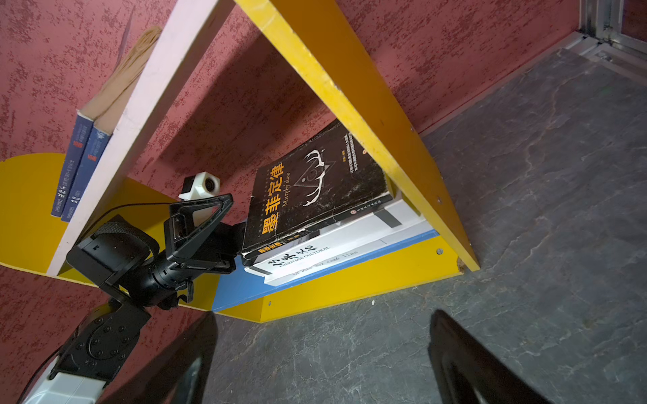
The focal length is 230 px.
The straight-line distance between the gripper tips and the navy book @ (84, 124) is 19.3 cm.
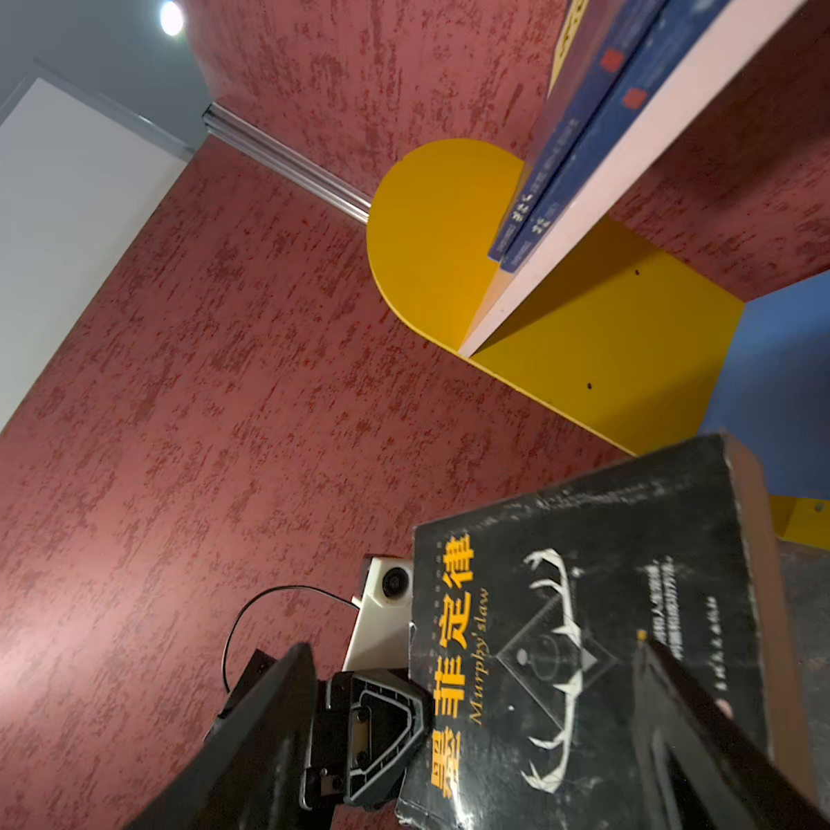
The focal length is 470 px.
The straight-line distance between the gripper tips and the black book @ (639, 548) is 11.0 cm.
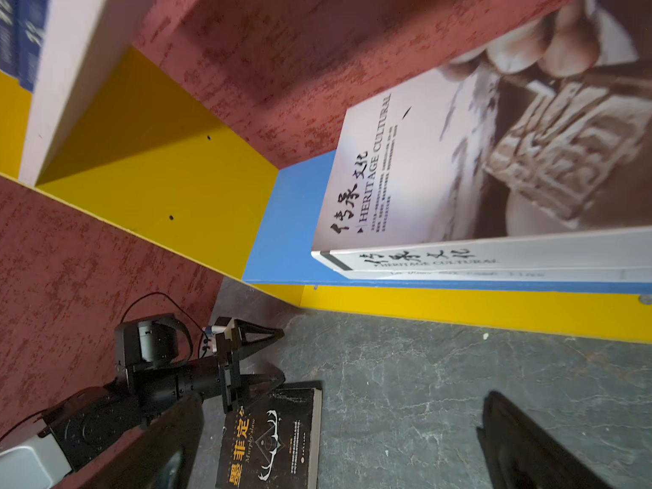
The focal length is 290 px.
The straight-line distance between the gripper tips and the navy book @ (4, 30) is 20.4 cm.
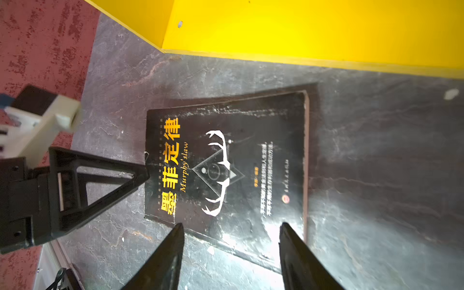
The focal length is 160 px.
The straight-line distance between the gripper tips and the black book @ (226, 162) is 8.4 cm.
